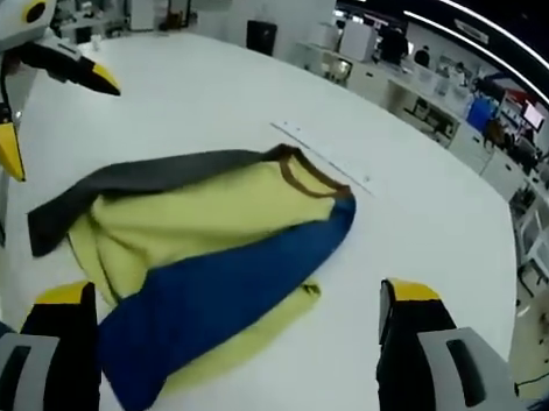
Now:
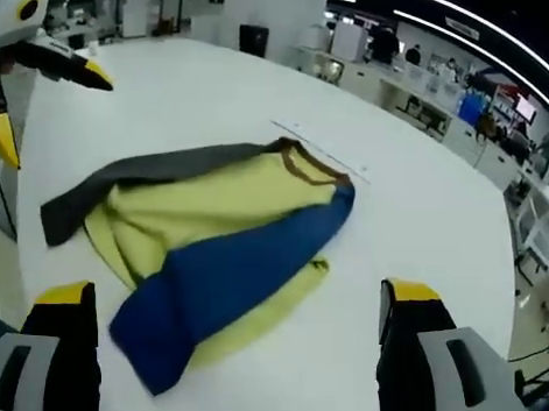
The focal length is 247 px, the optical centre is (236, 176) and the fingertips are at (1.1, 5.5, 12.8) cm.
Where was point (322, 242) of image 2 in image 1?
[318, 261]
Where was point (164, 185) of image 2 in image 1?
[151, 197]
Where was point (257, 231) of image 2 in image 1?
[247, 248]
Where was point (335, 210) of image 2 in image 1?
[333, 226]
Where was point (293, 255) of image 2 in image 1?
[284, 275]
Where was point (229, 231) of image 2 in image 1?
[217, 248]
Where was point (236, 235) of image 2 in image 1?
[224, 253]
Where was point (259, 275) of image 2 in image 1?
[245, 298]
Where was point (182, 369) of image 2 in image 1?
[157, 393]
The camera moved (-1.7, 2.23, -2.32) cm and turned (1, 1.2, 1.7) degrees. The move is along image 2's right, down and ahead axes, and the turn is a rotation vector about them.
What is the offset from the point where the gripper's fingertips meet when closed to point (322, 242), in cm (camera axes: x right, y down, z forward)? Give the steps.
In image 1: (318, 261)
Lens distortion: too large to triangulate
Depth: about 28.9 cm
Right of the camera: about 10.7 cm
Down from the camera: about 8.3 cm
Offset = (right, down, depth) - fingertips = (10.7, 8.3, 28.9) - (1.1, 5.5, 12.8) = (9.6, 2.8, 16.1) cm
Between the fingers? no
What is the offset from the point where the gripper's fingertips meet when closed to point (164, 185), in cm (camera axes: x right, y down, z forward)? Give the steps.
In image 1: (151, 197)
Lens distortion: small
Without the rotation = (151, 197) rotated by (-1, -1.2, -1.7) degrees = (146, 204)
Parallax in y = 204 - 185 = 19 px
Pixels from centre = 204 - 176 = 28 px
Depth = (focal length * move down - pixels from centre * move ahead) / parallax = (247 * 2.23 - 28 * (-2.32)) / 19 = (550.81 - (-64.96)) / 19 = 615.77 / 19 = 32.4 cm
Right of the camera: about -9.7 cm
Down from the camera: about 1.2 cm
Offset = (right, down, depth) - fingertips = (-9.7, 1.2, 32.4) - (1.1, 5.5, 12.8) = (-10.8, -4.3, 19.6) cm
Between the fingers? no
